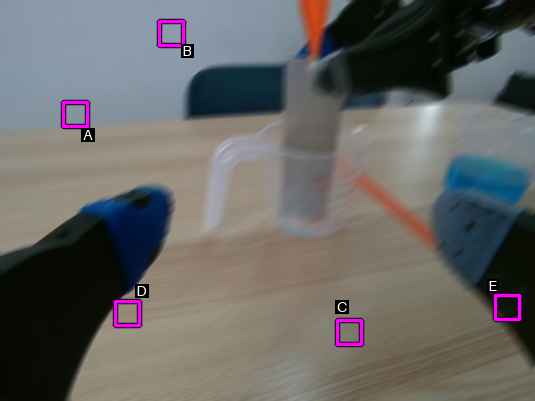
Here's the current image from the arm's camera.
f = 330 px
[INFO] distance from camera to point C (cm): 21.2
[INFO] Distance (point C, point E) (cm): 14.1
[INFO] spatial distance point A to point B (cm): 29.2
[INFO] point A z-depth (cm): 75.9
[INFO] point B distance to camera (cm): 75.2
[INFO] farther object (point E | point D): point D
